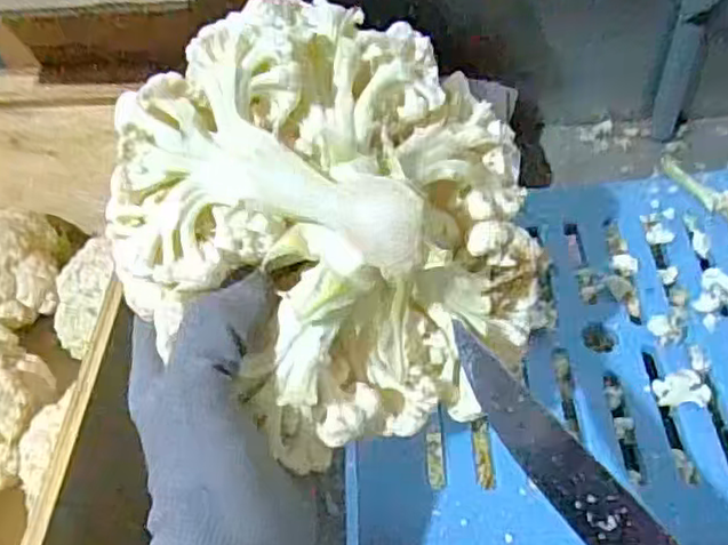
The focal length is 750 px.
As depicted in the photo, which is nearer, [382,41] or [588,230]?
[382,41]

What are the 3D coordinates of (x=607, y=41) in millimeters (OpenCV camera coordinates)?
(371, -352, 1158)

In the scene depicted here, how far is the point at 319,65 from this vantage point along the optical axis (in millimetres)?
310

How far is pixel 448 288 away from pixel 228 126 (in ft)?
0.382

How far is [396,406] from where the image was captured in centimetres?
32.0

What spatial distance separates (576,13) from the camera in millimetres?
1151

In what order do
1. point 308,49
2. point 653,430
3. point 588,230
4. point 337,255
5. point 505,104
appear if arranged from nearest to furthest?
point 337,255 < point 308,49 < point 653,430 < point 588,230 < point 505,104

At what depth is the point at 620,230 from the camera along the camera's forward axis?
0.496 meters

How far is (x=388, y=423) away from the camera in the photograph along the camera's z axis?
0.318 metres

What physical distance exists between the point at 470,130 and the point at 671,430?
20.5 cm

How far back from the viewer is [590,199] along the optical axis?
20.31 inches

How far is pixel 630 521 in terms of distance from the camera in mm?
278

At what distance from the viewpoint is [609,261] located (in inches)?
18.95

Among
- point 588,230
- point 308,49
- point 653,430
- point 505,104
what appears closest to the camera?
point 308,49

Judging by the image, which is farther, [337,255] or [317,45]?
[317,45]

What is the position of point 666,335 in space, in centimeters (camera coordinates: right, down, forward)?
(17.7, 3.7, 43.9)

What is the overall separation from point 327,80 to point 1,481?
2.074 feet

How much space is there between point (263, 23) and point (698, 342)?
308mm

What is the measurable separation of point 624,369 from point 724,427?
59 mm

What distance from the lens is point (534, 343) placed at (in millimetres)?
450

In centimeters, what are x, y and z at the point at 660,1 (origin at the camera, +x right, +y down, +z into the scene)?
(42.8, -39.2, 110.1)

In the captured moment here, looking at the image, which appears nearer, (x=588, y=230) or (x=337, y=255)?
(x=337, y=255)

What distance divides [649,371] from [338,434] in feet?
0.704
